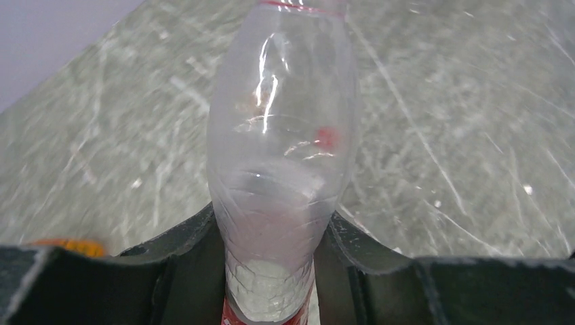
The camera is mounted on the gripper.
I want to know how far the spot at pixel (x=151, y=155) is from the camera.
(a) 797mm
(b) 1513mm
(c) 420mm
c
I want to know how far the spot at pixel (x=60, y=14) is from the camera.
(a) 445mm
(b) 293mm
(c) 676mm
a
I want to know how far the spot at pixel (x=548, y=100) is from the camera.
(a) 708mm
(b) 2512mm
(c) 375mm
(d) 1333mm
c
